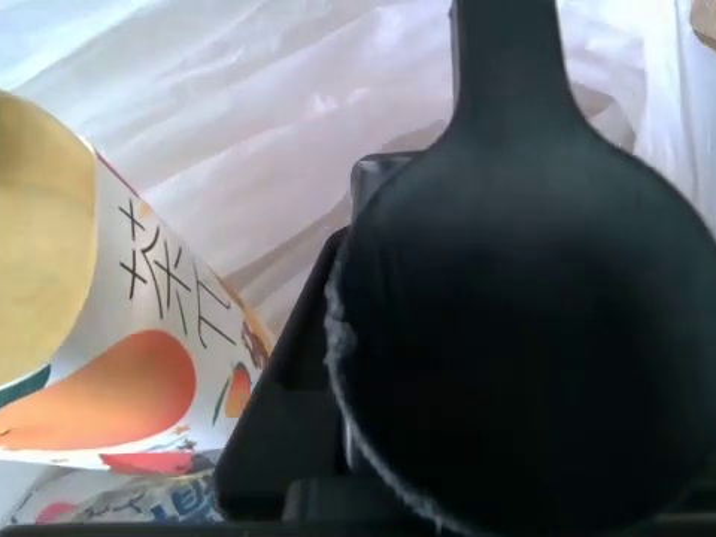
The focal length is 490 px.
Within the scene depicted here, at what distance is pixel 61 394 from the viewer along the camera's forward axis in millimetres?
97

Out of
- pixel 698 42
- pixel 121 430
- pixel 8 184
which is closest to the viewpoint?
pixel 8 184

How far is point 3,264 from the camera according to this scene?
8.1 centimetres

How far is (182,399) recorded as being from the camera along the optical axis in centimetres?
12.5

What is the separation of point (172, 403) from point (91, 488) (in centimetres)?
10.5

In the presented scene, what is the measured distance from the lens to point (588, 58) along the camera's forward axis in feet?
0.624

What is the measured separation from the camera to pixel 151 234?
0.348ft

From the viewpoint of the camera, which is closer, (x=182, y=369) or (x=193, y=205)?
(x=182, y=369)

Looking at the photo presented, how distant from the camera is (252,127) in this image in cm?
18.1

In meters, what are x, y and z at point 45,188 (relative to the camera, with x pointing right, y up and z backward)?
(-0.052, 0.013, -0.084)

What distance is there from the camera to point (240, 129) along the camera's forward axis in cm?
17.9

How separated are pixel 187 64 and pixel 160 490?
0.505 ft

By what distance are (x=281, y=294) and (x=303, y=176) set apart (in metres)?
0.052

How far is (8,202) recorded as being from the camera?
0.080 m

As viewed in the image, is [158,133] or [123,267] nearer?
[123,267]

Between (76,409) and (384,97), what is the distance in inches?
5.94

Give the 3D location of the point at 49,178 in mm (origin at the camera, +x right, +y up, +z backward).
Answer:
(-51, 15, -85)

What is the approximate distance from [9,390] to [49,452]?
3.5 cm

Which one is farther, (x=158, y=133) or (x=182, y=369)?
(x=158, y=133)

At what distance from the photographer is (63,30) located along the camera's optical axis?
4.89 inches

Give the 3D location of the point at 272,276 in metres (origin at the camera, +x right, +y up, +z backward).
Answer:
(-0.037, -0.004, -0.215)

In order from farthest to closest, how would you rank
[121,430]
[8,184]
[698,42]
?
[698,42] > [121,430] > [8,184]
